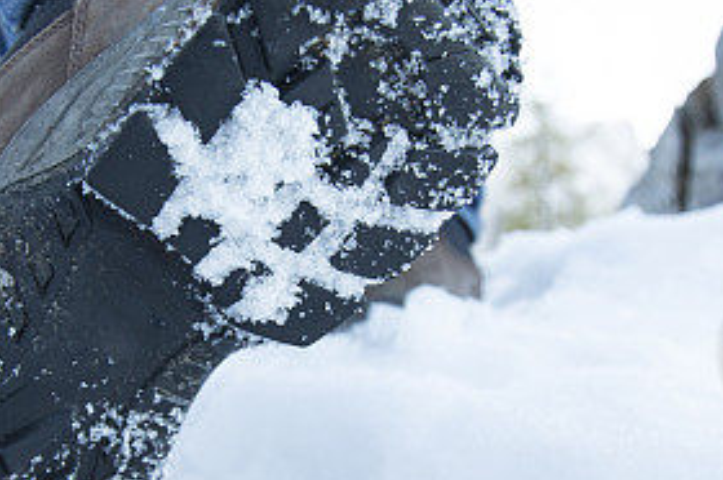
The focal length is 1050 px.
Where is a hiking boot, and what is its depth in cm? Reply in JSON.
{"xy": [140, 246], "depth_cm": 31.7}
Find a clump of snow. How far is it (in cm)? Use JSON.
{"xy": [269, 197], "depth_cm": 31.1}
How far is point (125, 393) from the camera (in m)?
0.32
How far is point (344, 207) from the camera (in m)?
0.32
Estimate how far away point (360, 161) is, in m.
0.32
